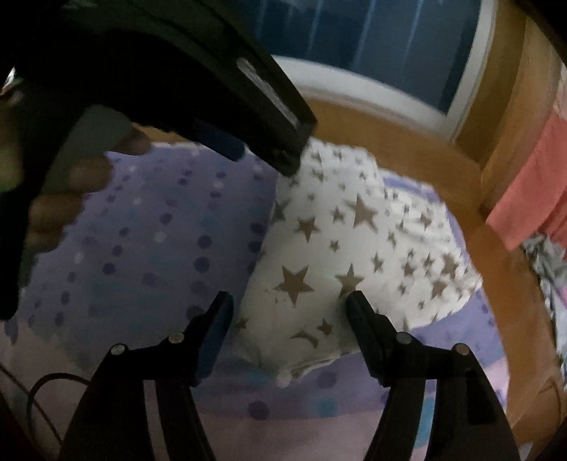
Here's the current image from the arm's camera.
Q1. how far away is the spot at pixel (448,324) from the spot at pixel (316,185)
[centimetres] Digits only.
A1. 19.1

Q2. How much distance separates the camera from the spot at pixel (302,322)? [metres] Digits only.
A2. 0.112

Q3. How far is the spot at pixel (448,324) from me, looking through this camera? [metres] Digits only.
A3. 0.165

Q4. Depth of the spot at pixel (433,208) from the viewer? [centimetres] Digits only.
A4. 24.0

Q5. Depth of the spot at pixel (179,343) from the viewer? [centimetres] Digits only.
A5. 7.1

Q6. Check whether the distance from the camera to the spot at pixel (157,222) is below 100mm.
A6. No

